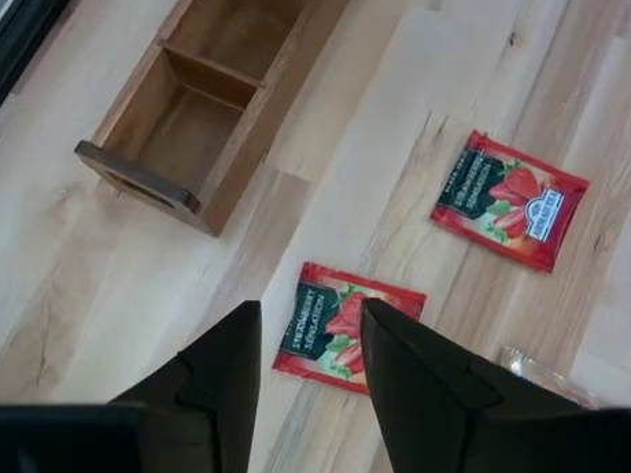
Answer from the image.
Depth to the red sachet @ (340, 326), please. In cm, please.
25.8 cm
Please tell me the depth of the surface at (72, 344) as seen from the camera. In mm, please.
256 mm
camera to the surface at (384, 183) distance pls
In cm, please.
28.4 cm
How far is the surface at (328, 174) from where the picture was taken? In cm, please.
28.5 cm
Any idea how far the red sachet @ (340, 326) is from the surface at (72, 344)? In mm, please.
163 mm
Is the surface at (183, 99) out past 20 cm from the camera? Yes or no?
yes
